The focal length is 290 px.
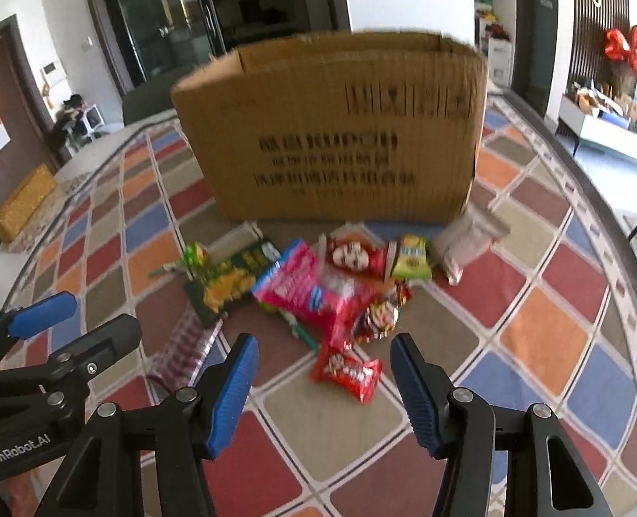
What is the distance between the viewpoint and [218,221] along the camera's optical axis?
0.974 ft

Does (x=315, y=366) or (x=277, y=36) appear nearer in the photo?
(x=315, y=366)

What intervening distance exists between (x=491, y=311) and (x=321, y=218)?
0.545ft

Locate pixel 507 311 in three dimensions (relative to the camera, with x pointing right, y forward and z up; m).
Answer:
(0.140, 0.178, -0.039)

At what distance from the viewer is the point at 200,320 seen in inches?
8.22

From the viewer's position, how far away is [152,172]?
16.69 inches

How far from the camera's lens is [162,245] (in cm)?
29.0

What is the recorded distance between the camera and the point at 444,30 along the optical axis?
3.055 feet

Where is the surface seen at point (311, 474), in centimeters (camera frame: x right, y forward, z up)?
(-0.5, 13.5, -12.6)

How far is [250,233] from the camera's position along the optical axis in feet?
0.902

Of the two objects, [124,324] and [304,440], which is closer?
[124,324]

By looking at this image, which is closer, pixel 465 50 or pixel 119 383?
pixel 465 50

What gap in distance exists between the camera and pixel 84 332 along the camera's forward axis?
0.227 meters

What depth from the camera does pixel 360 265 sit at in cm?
20.9

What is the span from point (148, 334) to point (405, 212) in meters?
0.248

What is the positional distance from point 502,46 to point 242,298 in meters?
3.698

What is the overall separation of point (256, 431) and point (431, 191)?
0.703ft

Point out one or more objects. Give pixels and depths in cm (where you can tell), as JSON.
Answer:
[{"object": "pink bag", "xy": [300, 290], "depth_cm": 18.4}, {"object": "small red packet", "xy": [346, 371], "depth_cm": 16.2}, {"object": "yellow cushion", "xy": [23, 207]}]
